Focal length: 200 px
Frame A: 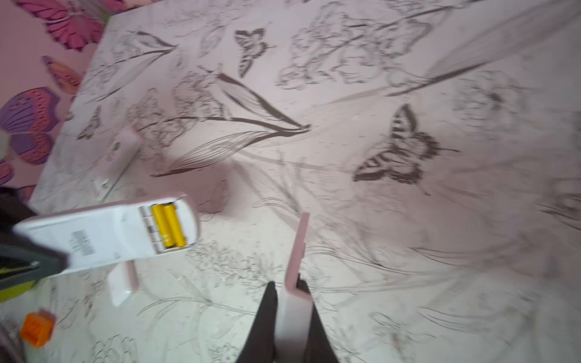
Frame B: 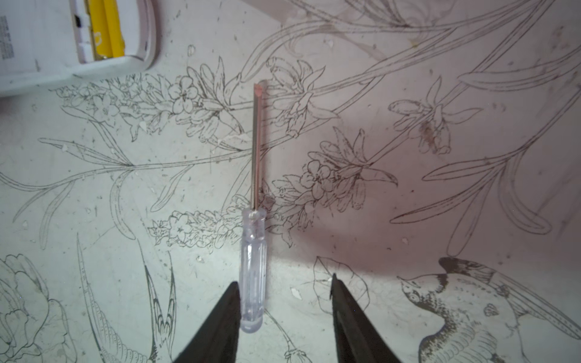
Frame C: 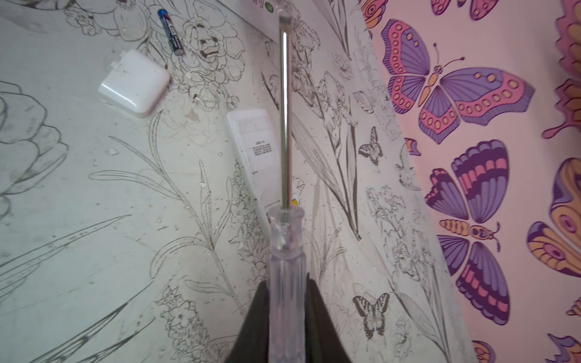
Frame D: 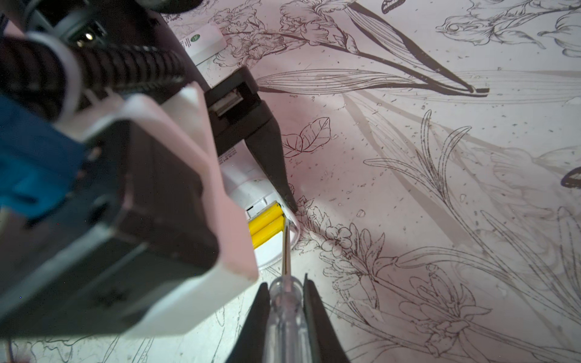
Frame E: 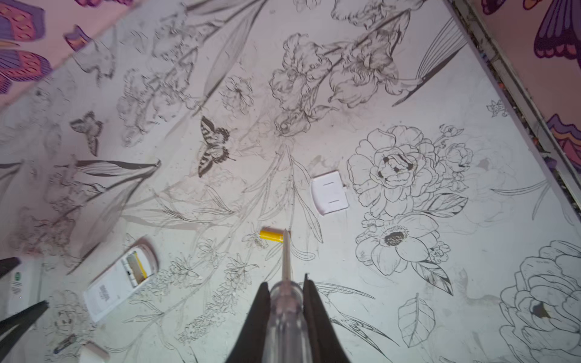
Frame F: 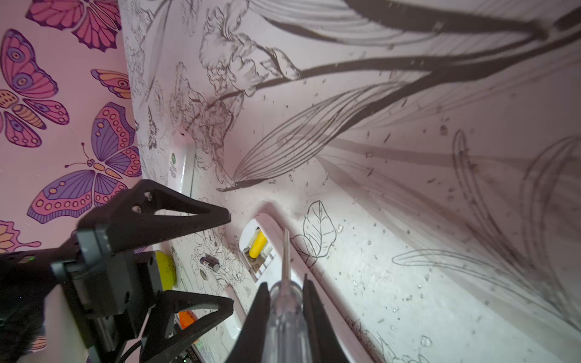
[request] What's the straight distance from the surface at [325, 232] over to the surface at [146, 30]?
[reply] Roughly 0.438 meters in a straight line.
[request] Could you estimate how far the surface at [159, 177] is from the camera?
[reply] 0.429 meters, roughly.
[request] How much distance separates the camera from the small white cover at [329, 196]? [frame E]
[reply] About 0.275 meters from the camera.
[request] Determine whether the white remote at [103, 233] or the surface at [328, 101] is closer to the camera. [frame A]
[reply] The white remote at [103, 233] is nearer the lens.
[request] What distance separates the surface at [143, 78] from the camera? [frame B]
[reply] Looks like 0.138 meters.
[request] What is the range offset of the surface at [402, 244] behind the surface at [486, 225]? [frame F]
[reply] Roughly 0.025 meters farther from the camera.
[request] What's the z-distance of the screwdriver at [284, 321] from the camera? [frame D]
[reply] Around 0.070 meters.
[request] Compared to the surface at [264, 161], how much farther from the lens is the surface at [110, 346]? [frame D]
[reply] Just about 0.049 meters.
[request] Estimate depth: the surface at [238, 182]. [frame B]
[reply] Maybe 0.136 meters.
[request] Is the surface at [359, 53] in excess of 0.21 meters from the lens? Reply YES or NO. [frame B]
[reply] NO.
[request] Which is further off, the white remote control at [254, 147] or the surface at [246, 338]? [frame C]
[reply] I'd go with the white remote control at [254, 147].
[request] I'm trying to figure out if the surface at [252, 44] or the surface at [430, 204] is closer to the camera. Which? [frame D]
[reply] The closer one is the surface at [430, 204].
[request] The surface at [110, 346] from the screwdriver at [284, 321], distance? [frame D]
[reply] roughly 0.197 meters
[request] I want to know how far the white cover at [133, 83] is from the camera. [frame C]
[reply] It's about 0.177 meters away.
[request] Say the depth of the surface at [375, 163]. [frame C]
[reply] Around 0.400 meters.
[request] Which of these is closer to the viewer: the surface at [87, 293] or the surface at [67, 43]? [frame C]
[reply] I'd say the surface at [87, 293].
